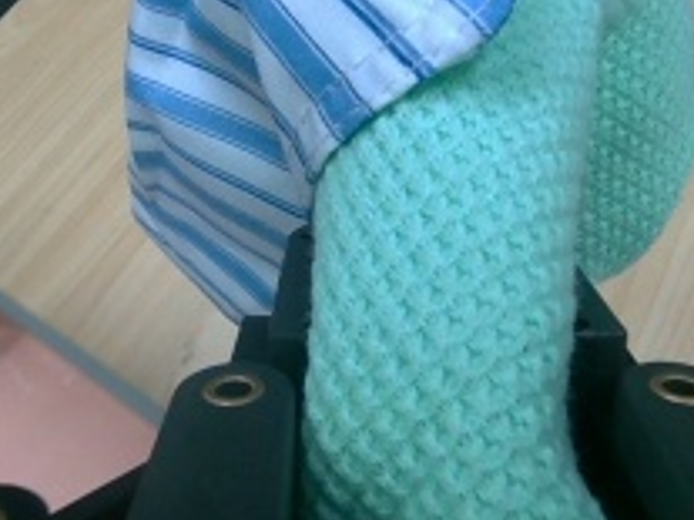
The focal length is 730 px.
> Find the distance between the surface at (x=440, y=293) and the camera. Roughly is fine.
0.07m
> How far away does the blue-and-white striped cloth at (x=293, y=38) sit from the point where this was shot? Roughly is fine.
0.09m
